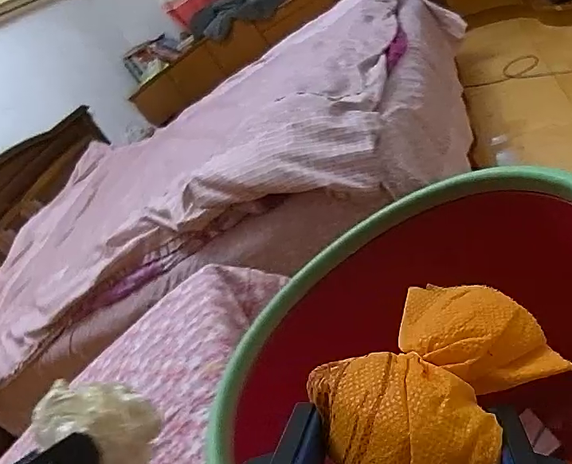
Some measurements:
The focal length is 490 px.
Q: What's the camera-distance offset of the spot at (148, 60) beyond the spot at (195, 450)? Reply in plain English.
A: From the viewpoint, the spot at (148, 60) is farther than the spot at (195, 450) by approximately 10.9 feet.
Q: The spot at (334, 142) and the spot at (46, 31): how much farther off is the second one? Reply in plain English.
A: Depth-wise, the spot at (46, 31) exceeds the spot at (334, 142) by 7.6 feet.
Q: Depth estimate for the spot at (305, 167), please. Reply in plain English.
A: The distance from the camera to the spot at (305, 167) is 2.4 feet.
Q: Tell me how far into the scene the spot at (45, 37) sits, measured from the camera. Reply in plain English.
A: The picture puts the spot at (45, 37) at a depth of 9.9 feet.
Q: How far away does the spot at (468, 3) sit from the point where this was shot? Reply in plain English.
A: Looking through the camera, the spot at (468, 3) is about 8.2 feet away.
